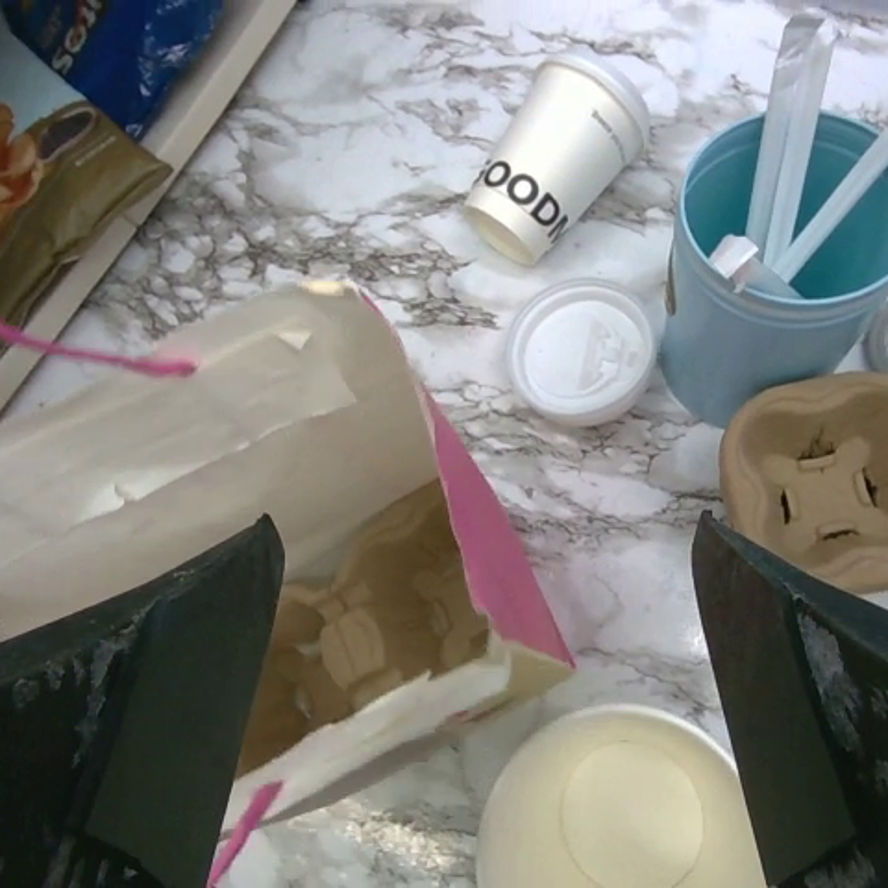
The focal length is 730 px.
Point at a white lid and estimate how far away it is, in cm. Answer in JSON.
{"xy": [579, 341], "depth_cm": 45.8}
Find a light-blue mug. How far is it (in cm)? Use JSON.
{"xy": [733, 343], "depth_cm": 35.1}
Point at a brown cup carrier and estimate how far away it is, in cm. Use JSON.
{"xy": [861, 476], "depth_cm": 38.3}
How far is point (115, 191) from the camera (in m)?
0.505
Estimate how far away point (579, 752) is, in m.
0.230
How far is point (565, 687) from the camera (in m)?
0.415
